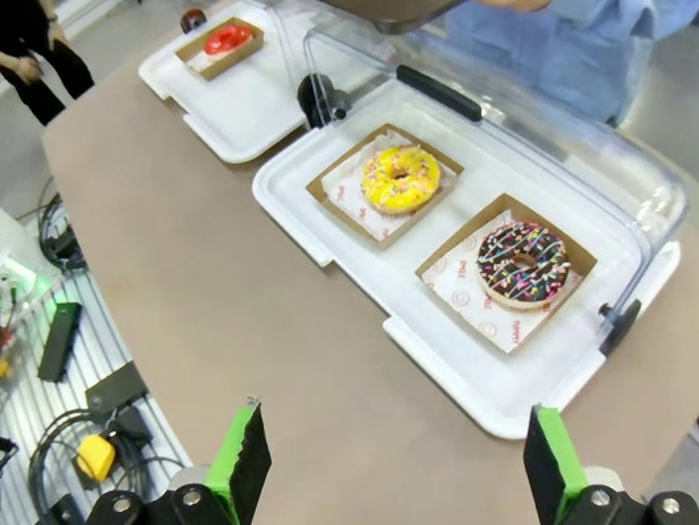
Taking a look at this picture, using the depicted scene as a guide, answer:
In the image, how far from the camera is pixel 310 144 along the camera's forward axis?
2.029 feet

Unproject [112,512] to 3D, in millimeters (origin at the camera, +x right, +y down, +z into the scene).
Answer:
(-52, 53, 84)

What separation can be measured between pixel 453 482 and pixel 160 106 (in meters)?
0.771

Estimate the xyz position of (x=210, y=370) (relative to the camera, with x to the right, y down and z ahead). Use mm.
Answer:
(-156, 118, 507)

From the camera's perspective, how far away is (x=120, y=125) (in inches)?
31.55

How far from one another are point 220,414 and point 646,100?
6.970 ft

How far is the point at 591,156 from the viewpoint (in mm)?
322

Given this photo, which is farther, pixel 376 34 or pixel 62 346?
pixel 62 346

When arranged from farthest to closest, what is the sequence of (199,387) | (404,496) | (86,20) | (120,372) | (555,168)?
(86,20), (120,372), (199,387), (404,496), (555,168)

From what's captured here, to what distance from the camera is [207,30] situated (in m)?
0.865

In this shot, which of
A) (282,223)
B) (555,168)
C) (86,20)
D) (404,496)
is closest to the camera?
(555,168)

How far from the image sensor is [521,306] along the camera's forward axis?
44.1 cm

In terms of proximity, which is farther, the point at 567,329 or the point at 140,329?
the point at 140,329

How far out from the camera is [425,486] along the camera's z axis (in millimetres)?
399

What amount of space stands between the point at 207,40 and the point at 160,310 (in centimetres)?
54.9

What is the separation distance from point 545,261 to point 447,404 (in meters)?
0.169

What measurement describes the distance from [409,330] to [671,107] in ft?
6.608

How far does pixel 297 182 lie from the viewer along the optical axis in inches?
23.69

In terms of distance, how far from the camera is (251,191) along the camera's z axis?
2.071 feet

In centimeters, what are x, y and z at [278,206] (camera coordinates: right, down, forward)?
(-8.5, -6.8, 57.1)

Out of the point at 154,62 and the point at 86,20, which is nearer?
the point at 154,62

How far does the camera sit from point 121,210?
67.6 cm
